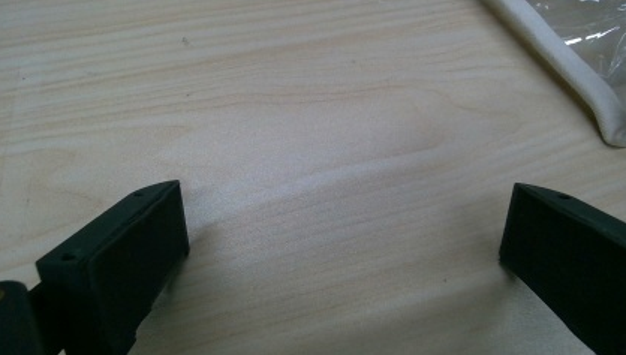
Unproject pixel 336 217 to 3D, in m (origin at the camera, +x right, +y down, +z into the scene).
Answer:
(0.007, 0.013, 0.104)

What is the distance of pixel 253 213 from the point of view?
0.10 meters

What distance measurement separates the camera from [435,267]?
0.10 m

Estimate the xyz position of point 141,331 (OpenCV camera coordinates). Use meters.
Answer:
(-0.048, 0.043, 0.090)

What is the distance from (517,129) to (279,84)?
91mm

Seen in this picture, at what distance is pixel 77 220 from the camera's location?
0.10 meters

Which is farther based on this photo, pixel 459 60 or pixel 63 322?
pixel 459 60

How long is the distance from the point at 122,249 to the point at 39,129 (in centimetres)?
9.2

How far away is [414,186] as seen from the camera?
0.355 feet

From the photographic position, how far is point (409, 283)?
95mm

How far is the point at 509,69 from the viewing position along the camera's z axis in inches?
5.12

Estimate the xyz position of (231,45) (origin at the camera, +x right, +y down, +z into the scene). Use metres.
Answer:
(-0.034, -0.056, 0.137)

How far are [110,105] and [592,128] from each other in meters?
0.18

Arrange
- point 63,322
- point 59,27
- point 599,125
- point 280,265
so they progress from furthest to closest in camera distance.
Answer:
point 59,27 > point 599,125 > point 280,265 > point 63,322

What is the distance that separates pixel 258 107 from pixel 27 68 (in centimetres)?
9.9

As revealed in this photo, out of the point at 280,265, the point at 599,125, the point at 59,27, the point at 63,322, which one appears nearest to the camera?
the point at 63,322

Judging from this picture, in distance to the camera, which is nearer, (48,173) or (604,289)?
(604,289)

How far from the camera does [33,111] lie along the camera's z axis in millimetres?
124

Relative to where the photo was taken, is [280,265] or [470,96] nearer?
[280,265]

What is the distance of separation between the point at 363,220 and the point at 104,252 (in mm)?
70

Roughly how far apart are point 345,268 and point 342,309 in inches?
0.45

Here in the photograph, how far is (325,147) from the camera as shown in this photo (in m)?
0.12

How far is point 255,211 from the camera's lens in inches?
4.14
